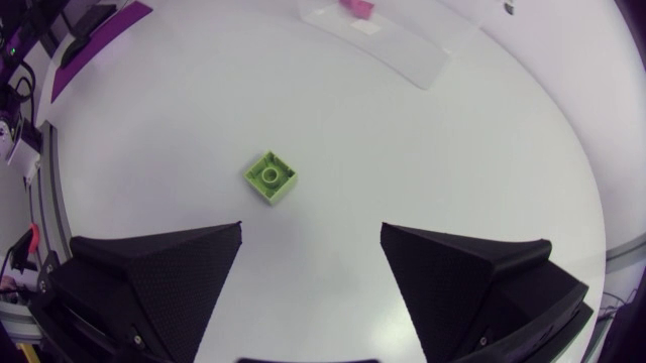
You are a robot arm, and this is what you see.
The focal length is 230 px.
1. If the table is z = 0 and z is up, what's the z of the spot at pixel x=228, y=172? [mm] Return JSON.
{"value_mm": 0}
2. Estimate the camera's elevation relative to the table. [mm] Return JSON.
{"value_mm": 190}
